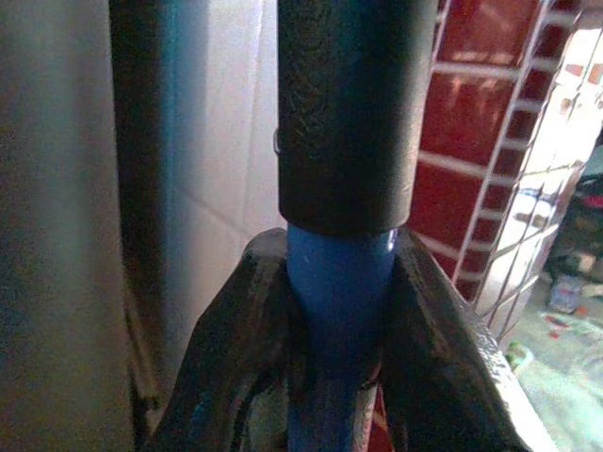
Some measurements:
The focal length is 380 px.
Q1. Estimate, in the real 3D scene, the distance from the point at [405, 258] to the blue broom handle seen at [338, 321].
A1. 1.8 centimeters

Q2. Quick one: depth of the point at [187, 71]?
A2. 44.6 centimeters

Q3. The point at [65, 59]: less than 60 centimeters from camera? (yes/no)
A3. yes

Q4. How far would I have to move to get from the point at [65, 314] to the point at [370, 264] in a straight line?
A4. 43.3 centimeters

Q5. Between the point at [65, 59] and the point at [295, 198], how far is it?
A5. 35.0 centimeters

